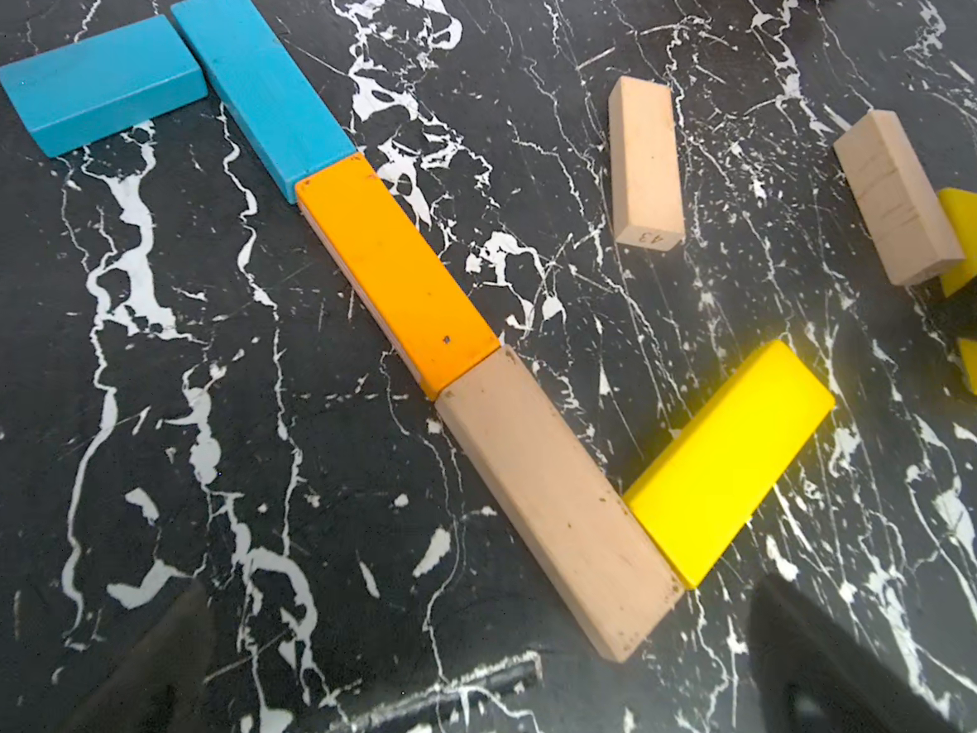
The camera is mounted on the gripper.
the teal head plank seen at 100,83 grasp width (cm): 3.3
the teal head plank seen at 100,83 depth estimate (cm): 19.9
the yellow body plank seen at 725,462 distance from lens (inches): 7.3
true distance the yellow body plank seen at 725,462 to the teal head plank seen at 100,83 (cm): 25.0
